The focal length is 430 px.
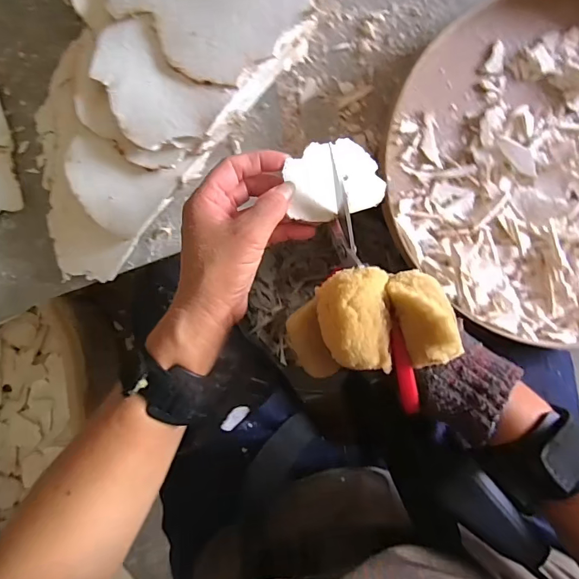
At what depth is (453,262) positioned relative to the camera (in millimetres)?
384

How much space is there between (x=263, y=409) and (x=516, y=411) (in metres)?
0.251

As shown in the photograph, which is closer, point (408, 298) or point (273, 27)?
point (408, 298)

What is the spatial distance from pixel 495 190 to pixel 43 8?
0.503m

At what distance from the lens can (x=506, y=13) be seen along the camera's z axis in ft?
1.199

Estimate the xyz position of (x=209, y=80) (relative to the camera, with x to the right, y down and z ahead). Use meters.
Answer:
(-0.065, -0.169, 0.327)

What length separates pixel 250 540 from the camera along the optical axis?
35.4cm

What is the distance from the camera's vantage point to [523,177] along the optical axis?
389 millimetres

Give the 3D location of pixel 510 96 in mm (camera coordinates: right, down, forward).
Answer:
(195, -173, 386)

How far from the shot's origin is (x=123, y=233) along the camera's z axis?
37.6 centimetres

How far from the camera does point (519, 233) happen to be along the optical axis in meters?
0.394

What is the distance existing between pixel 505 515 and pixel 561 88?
1.131ft

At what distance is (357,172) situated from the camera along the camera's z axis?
316 millimetres

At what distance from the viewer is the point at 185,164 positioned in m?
0.360

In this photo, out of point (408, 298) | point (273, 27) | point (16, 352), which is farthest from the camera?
point (16, 352)

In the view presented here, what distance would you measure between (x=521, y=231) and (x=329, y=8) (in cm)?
27.5

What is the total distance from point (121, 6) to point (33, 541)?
1.280 feet

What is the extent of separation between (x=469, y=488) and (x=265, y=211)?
0.668ft

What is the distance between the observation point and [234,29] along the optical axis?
32.0cm

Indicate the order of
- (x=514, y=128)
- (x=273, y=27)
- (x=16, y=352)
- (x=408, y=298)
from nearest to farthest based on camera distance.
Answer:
(x=408, y=298) < (x=273, y=27) < (x=514, y=128) < (x=16, y=352)

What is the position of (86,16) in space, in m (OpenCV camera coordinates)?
(-0.181, -0.244, 0.347)

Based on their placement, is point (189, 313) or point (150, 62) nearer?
point (189, 313)
